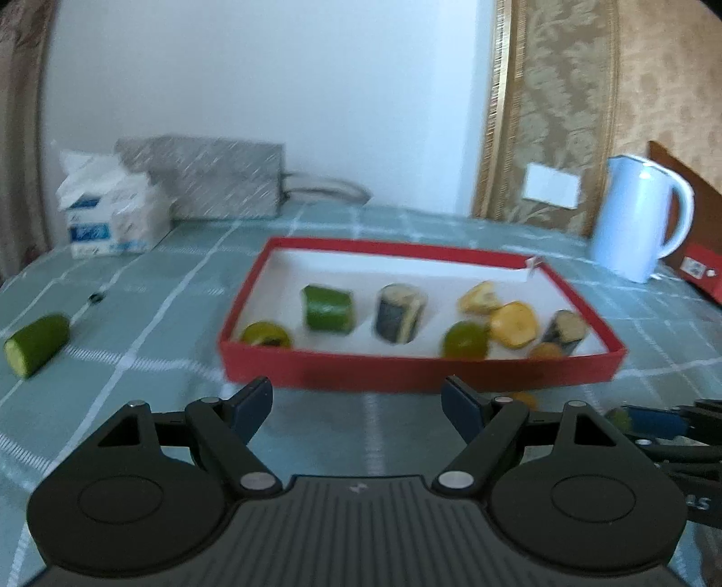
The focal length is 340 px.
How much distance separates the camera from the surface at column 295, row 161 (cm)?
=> Depth: 75.1 cm.
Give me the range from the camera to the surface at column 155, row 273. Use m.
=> The camera is 0.325 m from the surface at column 155, row 273.
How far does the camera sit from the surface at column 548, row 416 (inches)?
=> Around 3.4 in.
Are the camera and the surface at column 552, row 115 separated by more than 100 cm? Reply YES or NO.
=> NO
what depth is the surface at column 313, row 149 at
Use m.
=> It's roughly 0.740 m from the lens.
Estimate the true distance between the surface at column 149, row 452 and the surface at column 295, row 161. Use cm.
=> Around 78.8 cm.
